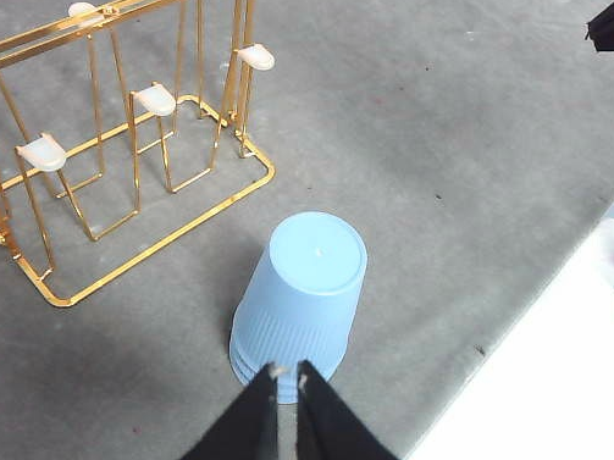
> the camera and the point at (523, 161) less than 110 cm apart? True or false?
true
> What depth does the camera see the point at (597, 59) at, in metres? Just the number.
0.738
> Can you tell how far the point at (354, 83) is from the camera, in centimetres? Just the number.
62.7
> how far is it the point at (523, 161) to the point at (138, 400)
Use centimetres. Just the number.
45.6
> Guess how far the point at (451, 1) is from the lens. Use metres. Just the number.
0.749
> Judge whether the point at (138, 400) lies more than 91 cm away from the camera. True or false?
false
